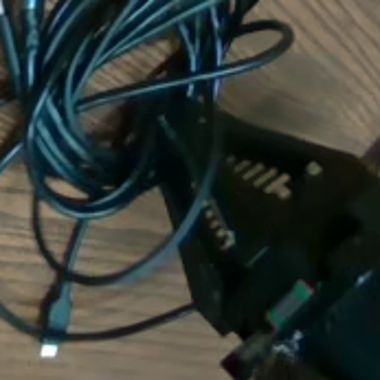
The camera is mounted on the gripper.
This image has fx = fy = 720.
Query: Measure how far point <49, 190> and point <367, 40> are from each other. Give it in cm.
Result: 21.0 centimetres
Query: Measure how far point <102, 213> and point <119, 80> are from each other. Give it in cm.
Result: 6.0 centimetres
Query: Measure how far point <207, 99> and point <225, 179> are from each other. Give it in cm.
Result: 4.1 centimetres
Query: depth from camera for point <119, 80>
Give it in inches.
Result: 12.2 inches
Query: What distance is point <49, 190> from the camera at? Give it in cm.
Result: 29.9 centimetres
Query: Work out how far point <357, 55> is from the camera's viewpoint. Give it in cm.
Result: 41.5 centimetres
